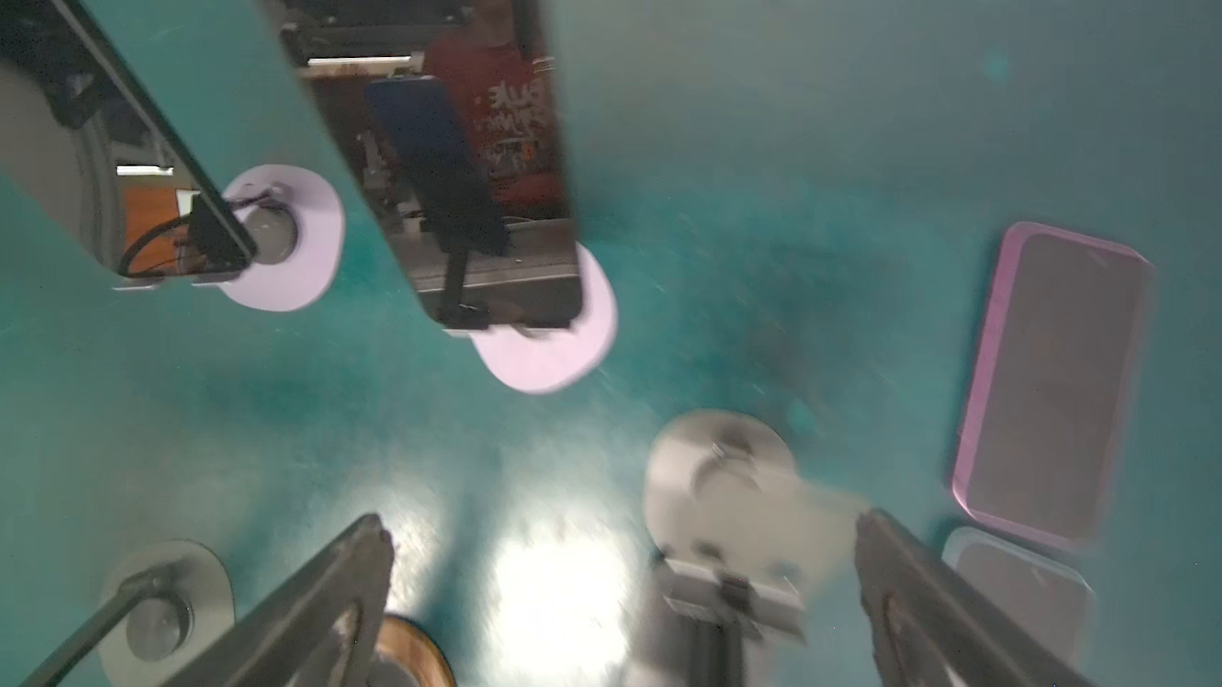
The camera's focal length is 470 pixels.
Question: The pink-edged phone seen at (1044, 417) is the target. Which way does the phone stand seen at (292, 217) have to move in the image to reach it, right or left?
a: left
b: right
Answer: b

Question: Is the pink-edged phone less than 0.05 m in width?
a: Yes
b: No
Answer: b

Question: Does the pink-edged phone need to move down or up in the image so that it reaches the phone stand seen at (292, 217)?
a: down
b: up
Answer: b

